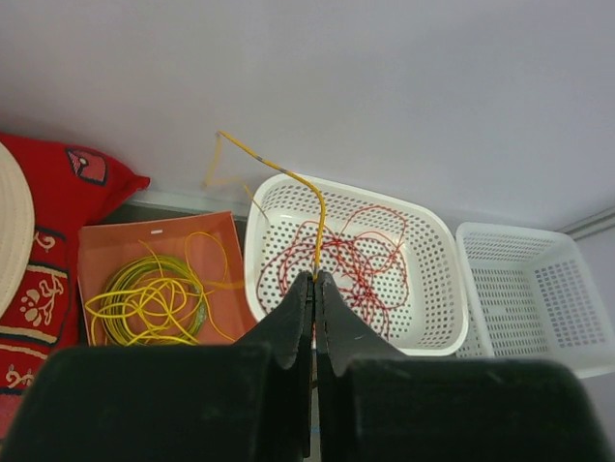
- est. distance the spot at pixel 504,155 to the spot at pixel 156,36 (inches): 18
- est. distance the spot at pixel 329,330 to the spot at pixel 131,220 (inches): 19
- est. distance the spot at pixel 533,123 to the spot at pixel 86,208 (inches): 21
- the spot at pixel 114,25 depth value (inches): 12
